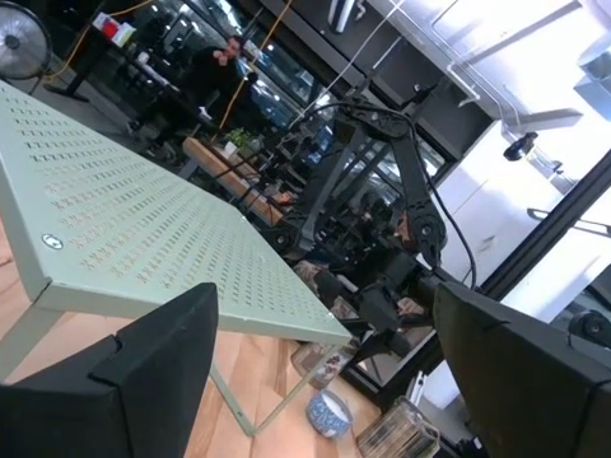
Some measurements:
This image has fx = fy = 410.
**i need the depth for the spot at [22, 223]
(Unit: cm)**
18.6 cm

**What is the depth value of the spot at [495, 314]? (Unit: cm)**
8.5 cm

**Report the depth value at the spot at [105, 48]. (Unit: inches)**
141.6 in

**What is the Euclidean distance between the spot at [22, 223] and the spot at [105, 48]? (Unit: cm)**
411.2 cm

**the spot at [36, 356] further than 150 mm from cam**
yep

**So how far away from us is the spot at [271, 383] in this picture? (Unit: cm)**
59.5 cm

